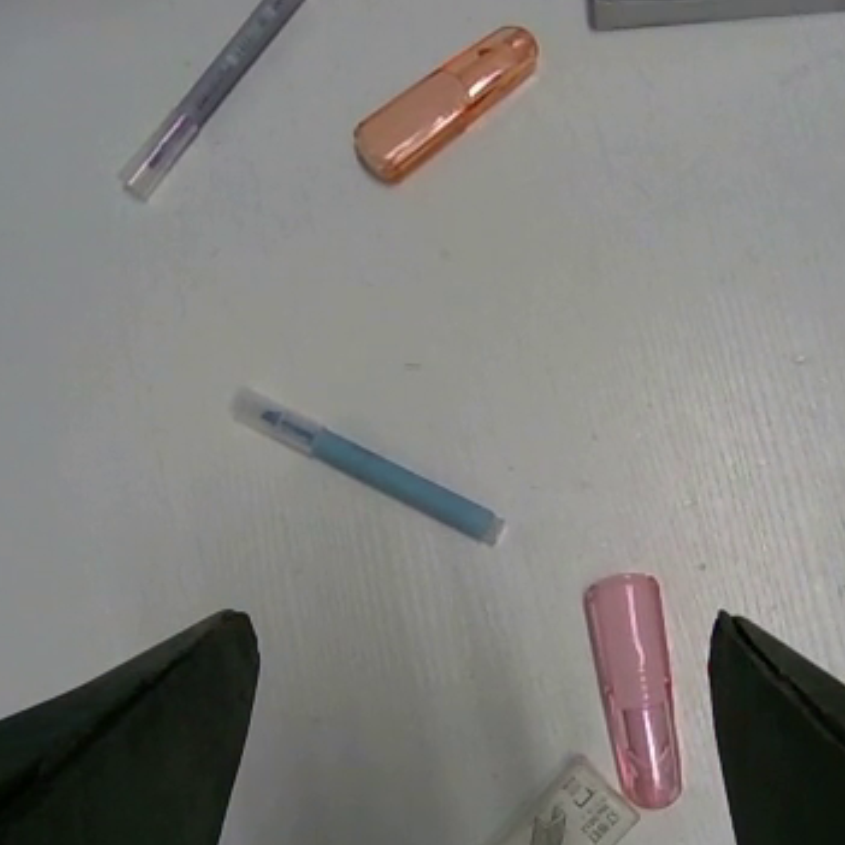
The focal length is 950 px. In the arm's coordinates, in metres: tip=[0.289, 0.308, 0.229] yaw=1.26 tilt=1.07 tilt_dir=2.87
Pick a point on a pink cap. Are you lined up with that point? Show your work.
Pink cap: at (624, 612)
Where the gripper would land if lowered vertically: (540, 673)
Offset right in the picture ~ 0.032 m
Offset up in the picture ~ 0.022 m
Picture right, in the arm's axes = (cos(yaw), sin(yaw)) = (cos(1.26), sin(1.26)) = (0.306, 0.952)
Picture up, in the arm's axes = (-sin(yaw), cos(yaw)) = (-0.952, 0.306)
Move = offset right * picture right + offset up * picture up = 0.032 * (0.306, 0.952) + 0.022 * (-0.952, 0.306) = (-0.011, 0.037) m
New position = tip + move = (0.289, 0.308) + (-0.011, 0.037) = (0.278, 0.345) m
Distance to move = sqrt((-0.011)**2 + 0.037**2) = 0.039 m
Lined up (within 0.02 m)? 0.039 >= 0.02, so no
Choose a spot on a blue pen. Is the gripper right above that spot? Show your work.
Blue pen: at (256, 410)
Where the gripper would land if lowered vertically: (540, 673)
Offset right in the picture ~ -0.114 m
Offset up in the picture ~ 0.103 m
Picture right, in the arm's axes = (cos(yaw), sin(yaw)) = (cos(1.26), sin(1.26)) = (0.306, 0.952)
Picture up, in the arm's axes = (-sin(yaw), cos(yaw)) = (-0.952, 0.306)
Move = offset right * picture right + offset up * picture up = -0.114 * (0.306, 0.952) + 0.103 * (-0.952, 0.306) = (-0.133, -0.077) m
New position = tip + move = (0.289, 0.308) + (-0.133, -0.077) = (0.156, 0.231) m
Distance to move = sqrt((-0.133)**2 + (-0.077)**2) = 0.154 m
Lined up (within 0.02 m)? 0.154 >= 0.02, so no
